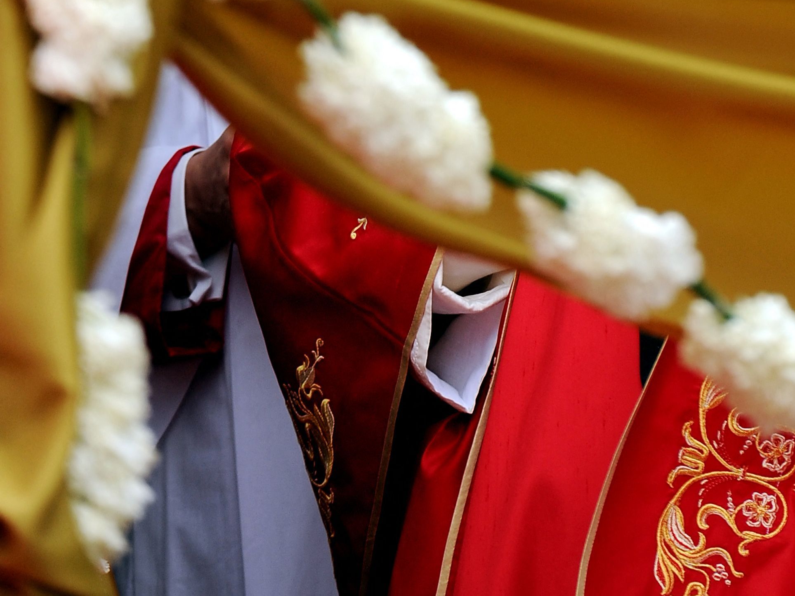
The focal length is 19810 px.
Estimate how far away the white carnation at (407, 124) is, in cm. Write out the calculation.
Endpoints: (304, 41), (491, 199)
Physical span ≈ 15.9 cm
Apparent span = √((491 − 304)² + (199 − 41)²) = 245 px
Depth = focal length × physical span ÷ apparent span = 19810 × 15.9 ÷ 245 = 1285.6 cm
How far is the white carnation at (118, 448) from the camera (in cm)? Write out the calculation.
Endpoints: (120, 314), (107, 572)
Physical span ≈ 16.8 cm
Apparent span = √((120 − 107)² + (572 − 314)²) = 258 px
Depth = focal length × physical span ÷ apparent span = 19810 × 16.8 ÷ 258 = 1290.0 cm
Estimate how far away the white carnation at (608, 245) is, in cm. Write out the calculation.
Endpoints: (515, 191), (694, 282)
Physical span ≈ 13.0 cm
Apparent span = √((694 − 515)² + (282 − 191)²) = 201 px
Depth = focal length × physical span ÷ apparent span = 19810 × 13.0 ÷ 201 = 1281.2 cm
